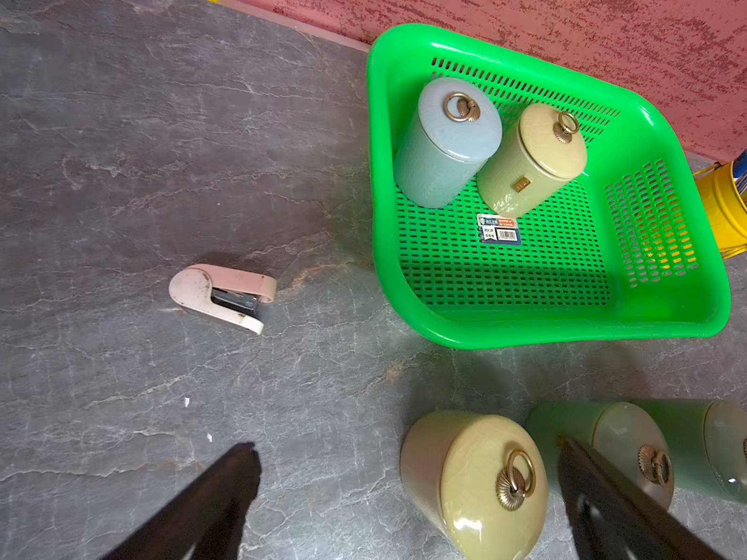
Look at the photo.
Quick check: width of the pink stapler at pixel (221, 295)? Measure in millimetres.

37

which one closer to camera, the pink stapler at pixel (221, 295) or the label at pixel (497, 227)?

pink stapler

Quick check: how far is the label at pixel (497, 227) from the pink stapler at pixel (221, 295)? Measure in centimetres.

28.3

